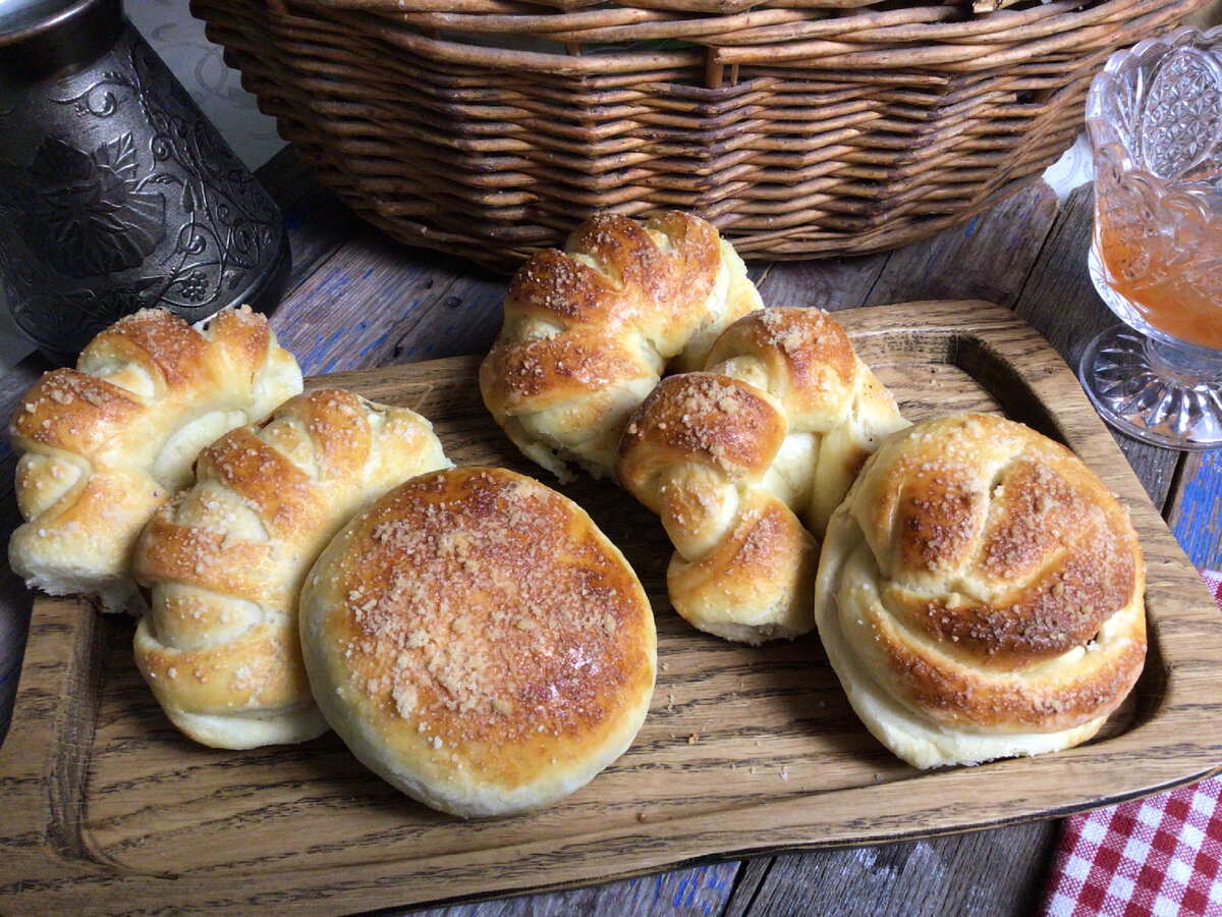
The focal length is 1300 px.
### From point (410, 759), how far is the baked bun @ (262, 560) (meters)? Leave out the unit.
0.066

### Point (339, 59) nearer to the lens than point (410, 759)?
no

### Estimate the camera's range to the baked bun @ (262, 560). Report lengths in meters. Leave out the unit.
0.330

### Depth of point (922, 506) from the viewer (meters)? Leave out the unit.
0.317

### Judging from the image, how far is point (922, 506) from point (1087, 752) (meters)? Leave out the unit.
0.075

